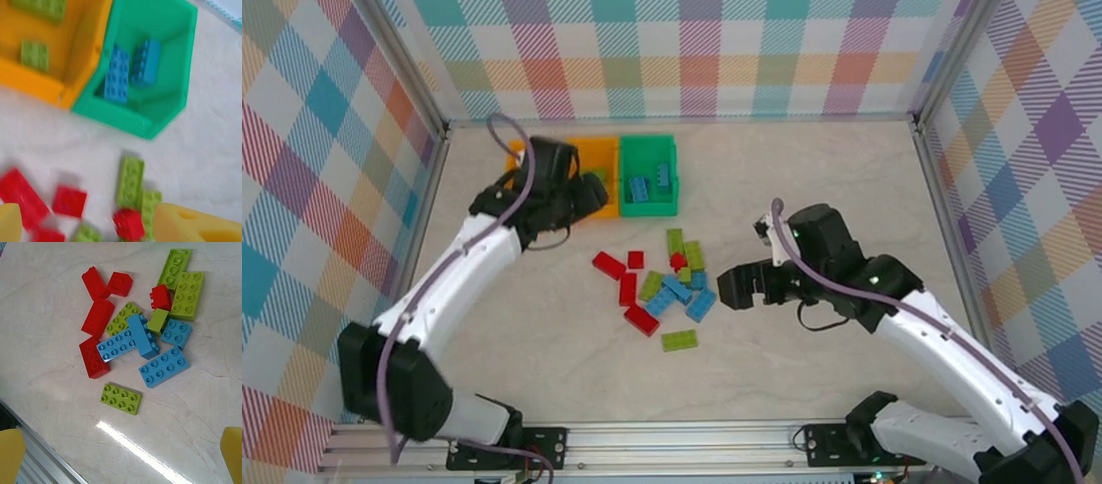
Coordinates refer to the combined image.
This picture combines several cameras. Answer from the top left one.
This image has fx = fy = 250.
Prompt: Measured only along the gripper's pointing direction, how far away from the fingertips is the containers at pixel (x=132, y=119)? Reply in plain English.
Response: That'd be 20.2 cm.

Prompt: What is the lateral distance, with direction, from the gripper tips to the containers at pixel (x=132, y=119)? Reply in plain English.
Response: I'd say 5.7 cm to the right.

